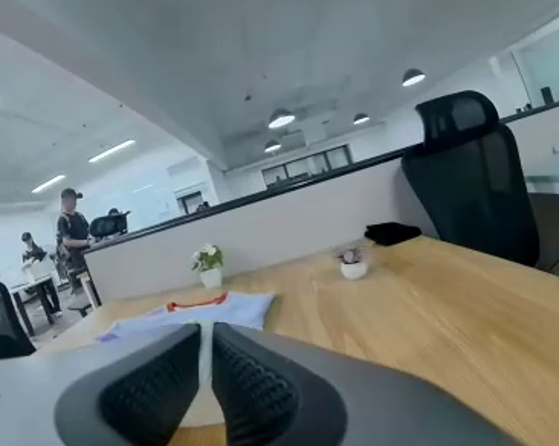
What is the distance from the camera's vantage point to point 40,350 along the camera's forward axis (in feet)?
1.28

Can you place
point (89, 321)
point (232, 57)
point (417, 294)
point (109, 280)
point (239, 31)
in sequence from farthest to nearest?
point (232, 57) > point (239, 31) > point (109, 280) > point (89, 321) > point (417, 294)

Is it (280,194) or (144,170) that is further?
(144,170)

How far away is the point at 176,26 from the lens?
2301 millimetres

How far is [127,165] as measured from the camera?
16.016 ft

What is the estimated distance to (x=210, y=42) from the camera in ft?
9.61

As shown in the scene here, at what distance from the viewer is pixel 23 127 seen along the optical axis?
2345 millimetres

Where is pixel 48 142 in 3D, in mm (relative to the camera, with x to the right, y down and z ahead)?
(-4955, -1818, 3230)

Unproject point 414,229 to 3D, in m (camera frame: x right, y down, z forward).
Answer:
(0.416, 0.023, 0.706)

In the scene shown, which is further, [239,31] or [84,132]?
[84,132]

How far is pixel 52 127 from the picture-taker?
114.28 inches

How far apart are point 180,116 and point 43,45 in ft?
7.24

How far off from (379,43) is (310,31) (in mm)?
1957

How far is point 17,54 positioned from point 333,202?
12.722 ft

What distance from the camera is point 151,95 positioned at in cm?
179.5

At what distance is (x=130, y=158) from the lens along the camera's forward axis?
4869mm

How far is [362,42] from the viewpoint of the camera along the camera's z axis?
14.076 ft

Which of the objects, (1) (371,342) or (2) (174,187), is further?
(2) (174,187)

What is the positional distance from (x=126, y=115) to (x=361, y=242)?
5.36m

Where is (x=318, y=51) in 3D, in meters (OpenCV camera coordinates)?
(0.999, -3.479, 4.234)

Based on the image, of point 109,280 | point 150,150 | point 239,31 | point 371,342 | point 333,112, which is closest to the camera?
point 371,342

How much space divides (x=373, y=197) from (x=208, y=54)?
3.89 m

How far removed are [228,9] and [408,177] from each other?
3369 mm
